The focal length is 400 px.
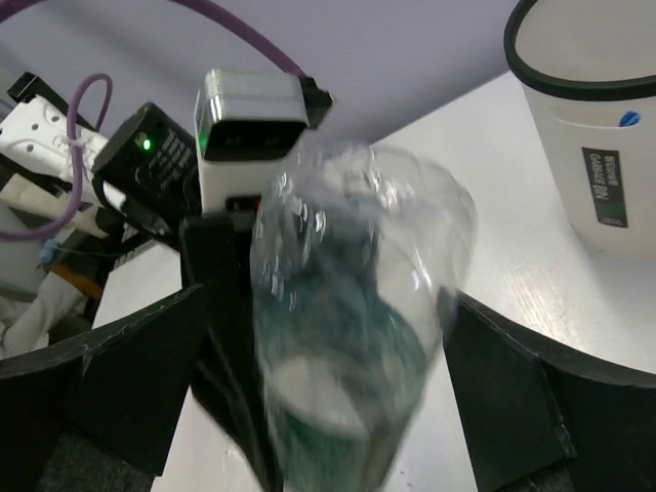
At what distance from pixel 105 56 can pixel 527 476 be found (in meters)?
0.773

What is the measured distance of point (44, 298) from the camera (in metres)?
2.234

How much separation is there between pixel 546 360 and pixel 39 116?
0.461m

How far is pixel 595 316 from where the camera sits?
1.366ft

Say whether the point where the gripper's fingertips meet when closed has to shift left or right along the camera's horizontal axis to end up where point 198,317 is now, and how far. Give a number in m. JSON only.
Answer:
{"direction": "left", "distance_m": 0.043}

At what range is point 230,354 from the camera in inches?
7.33

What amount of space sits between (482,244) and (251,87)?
17.07 inches

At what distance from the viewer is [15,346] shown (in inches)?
79.69

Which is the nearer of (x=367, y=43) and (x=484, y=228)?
(x=484, y=228)

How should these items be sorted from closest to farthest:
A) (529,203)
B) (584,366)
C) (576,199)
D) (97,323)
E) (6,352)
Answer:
1. (584,366)
2. (576,199)
3. (529,203)
4. (97,323)
5. (6,352)

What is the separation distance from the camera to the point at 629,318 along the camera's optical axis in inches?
15.71

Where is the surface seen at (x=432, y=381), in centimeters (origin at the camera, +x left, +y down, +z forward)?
(-11.1, 16.3, 47.1)

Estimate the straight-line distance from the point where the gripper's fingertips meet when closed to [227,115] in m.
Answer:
0.081

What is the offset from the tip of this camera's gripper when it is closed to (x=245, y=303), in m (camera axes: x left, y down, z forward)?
(0.038, 0.010, 0.045)

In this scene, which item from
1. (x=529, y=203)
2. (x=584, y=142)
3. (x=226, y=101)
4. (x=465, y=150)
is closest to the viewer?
(x=226, y=101)

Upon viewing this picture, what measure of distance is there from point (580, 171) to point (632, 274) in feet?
0.499

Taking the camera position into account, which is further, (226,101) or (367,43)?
(367,43)

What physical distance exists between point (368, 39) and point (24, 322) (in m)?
2.379

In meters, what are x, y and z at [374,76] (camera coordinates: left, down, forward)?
(-0.065, -0.291, 0.701)

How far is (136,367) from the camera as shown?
3.90 inches

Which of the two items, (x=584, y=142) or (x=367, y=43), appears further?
(x=367, y=43)

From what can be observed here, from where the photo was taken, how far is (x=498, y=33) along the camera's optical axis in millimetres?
662

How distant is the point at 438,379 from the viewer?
1.535 feet

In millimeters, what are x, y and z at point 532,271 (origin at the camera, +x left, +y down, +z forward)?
(-232, 33, 476)

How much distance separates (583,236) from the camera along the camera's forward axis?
45.8cm

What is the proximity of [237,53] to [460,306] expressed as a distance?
0.651 m

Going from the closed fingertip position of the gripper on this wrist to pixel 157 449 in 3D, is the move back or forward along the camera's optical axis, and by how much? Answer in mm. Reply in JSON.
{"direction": "back", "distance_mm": 39}
